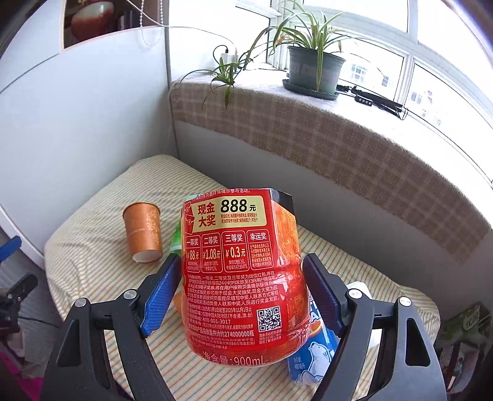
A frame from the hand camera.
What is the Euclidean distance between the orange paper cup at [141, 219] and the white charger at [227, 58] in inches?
23.1

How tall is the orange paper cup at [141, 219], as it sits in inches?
2.5

